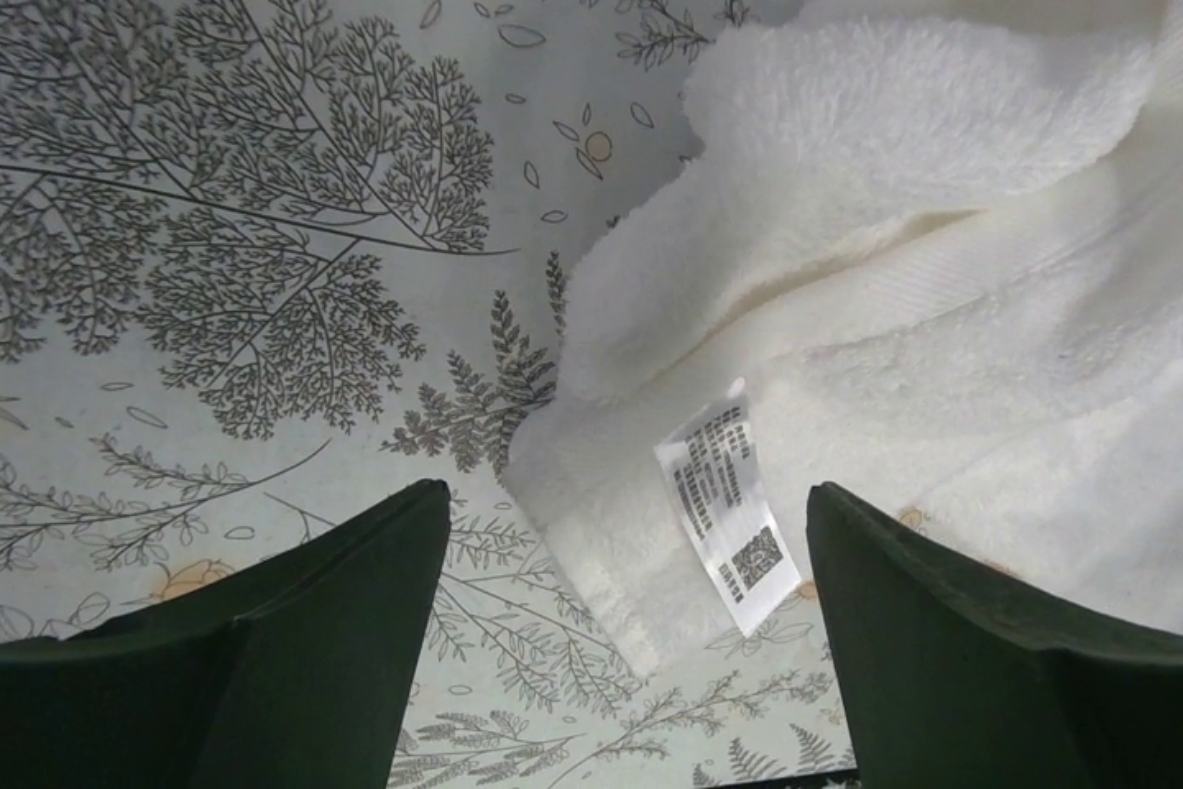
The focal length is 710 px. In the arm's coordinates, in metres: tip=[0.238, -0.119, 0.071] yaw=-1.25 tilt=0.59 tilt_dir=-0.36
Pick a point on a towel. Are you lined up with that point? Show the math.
Towel: pixel (976, 242)
Spot straight below the gripper: (543, 382)
Error right in the image ~ 0.081 m
Error up in the image ~ 0.048 m
Image right, in the arm's axes = (cos(yaw), sin(yaw)) = (cos(-1.25), sin(-1.25)) = (0.315, -0.949)
Image up, in the arm's axes = (-sin(yaw), cos(yaw)) = (0.949, 0.315)
Move = error right * image right + error up * image up = 0.081 * (0.315, -0.949) + 0.048 * (0.949, 0.315) = (0.071, -0.062) m
Target = tip + move = (0.238, -0.119) + (0.071, -0.062) = (0.309, -0.181) m
Length of the move = sqrt(0.071**2 + (-0.062)**2) = 0.094 m
Lined up (within 0.02 m)? 0.094 >= 0.02, so no
